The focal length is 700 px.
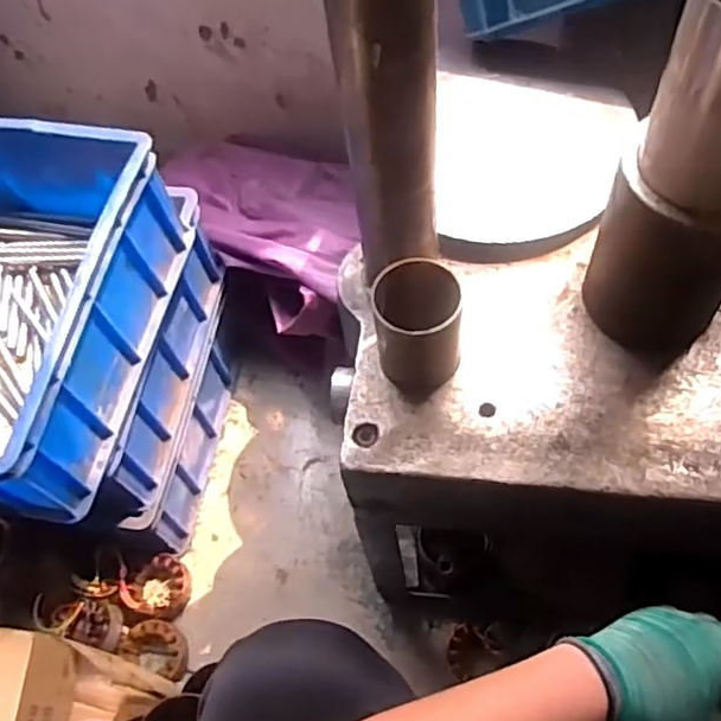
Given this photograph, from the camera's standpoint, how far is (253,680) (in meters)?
0.474

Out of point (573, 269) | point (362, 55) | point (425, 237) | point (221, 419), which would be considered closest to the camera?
point (362, 55)

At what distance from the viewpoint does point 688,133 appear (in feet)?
1.467

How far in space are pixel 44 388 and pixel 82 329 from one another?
0.256 feet

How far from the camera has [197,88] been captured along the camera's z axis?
3.992ft

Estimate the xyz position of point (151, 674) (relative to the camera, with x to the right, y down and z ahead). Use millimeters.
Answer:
(-262, 398, 854)

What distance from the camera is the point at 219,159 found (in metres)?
1.213

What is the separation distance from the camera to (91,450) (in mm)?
742

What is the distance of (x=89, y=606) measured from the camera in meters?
0.911

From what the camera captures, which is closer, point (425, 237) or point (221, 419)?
point (425, 237)

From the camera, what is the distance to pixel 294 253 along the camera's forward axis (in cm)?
95.9

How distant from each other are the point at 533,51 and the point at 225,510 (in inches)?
29.02

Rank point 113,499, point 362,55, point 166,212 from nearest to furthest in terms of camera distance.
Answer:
point 362,55 → point 166,212 → point 113,499

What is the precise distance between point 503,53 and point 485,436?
58.2cm

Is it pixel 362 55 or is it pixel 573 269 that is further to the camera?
pixel 573 269

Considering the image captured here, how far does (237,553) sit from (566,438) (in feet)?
1.928

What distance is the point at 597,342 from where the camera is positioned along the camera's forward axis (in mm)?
600

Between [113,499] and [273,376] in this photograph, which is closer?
[113,499]

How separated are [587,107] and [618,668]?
1.736ft

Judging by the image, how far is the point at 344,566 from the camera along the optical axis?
0.958m

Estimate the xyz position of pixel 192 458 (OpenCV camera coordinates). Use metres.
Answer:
(-0.244, 0.151, 1.040)

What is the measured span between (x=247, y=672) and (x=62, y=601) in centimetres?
52.9

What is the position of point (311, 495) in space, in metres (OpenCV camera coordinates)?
(-0.070, 0.202, 1.013)
